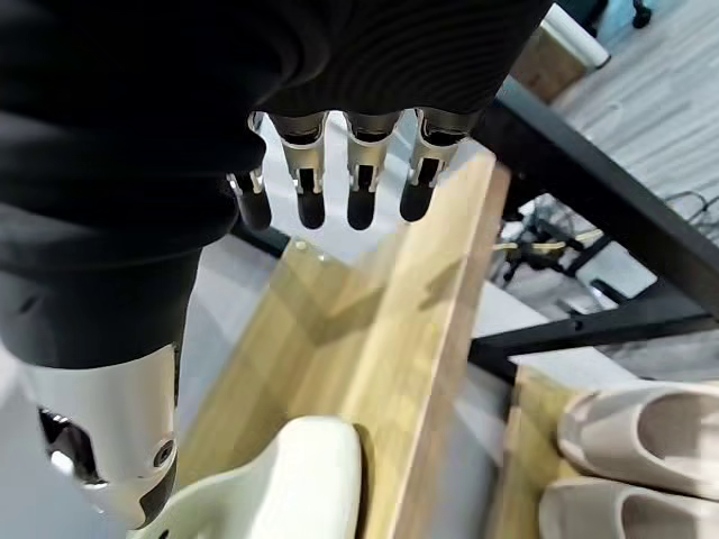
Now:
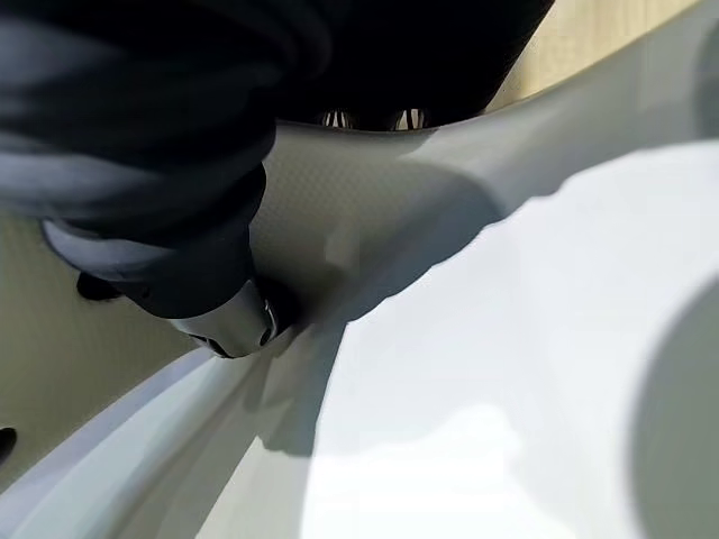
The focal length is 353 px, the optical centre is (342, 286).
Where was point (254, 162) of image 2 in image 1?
on the gripper
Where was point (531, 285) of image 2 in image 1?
out of view
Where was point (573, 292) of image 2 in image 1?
out of view
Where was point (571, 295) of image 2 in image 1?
out of view
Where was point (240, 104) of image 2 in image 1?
on the gripper
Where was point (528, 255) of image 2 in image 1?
out of view
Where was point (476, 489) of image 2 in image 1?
out of view
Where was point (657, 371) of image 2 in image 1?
out of view
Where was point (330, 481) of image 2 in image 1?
out of view
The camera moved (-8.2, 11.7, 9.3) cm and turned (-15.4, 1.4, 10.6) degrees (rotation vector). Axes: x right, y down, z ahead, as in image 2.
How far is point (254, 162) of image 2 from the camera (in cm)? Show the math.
Same point in image 1: it moves with the camera, so can't triangulate
Estimated depth ≈ 7.2 cm
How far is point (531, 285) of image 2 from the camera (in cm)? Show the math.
Same point in image 1: out of view, so can't triangulate
Estimated depth ≈ 10.4 cm
